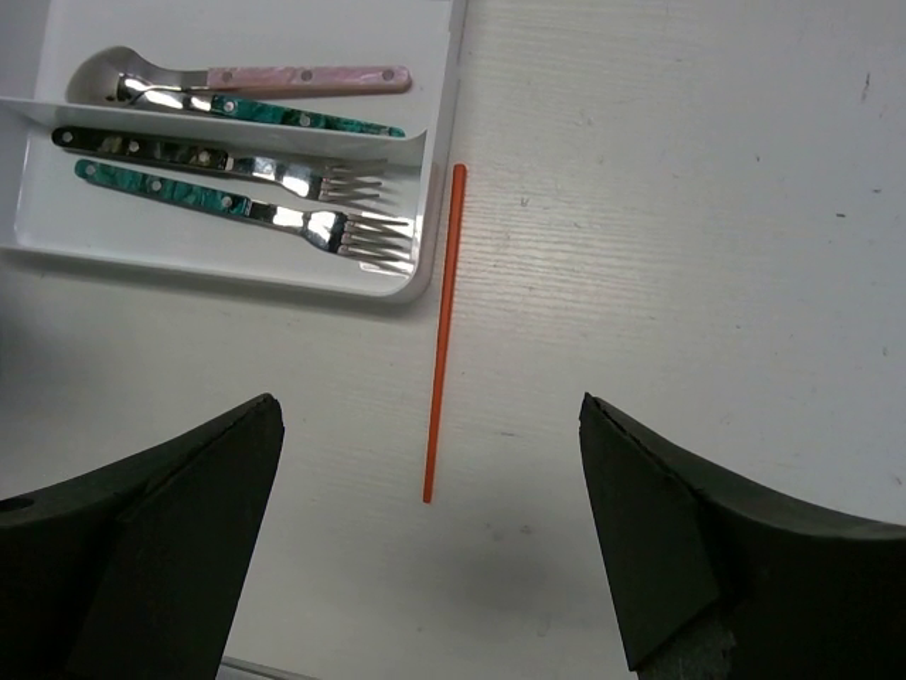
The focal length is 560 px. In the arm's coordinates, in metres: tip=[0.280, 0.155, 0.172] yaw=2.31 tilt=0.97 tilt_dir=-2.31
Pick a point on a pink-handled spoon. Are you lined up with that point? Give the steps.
Pink-handled spoon: pixel (305, 81)
Where the gripper would land if lowered vertically: (480, 400)
Error right in the image ≈ -0.097 m
Error up in the image ≈ 0.177 m
Image right, in the arm's axes = (cos(yaw), sin(yaw)) = (cos(2.31), sin(2.31)) = (-0.674, 0.739)
Image up, in the arm's axes = (-sin(yaw), cos(yaw)) = (-0.739, -0.674)
Move = error right × image right + error up × image up = -0.097 × (-0.674, 0.739) + 0.177 × (-0.739, -0.674) = (-0.065, -0.191) m
Goal = tip + move = (0.280, 0.155) + (-0.065, -0.191) = (0.215, -0.036) m
Length of the move = √((-0.065)² + (-0.191)²) = 0.202 m
Lined up (within 0.02 m)? 0.202 ≥ 0.02, so no
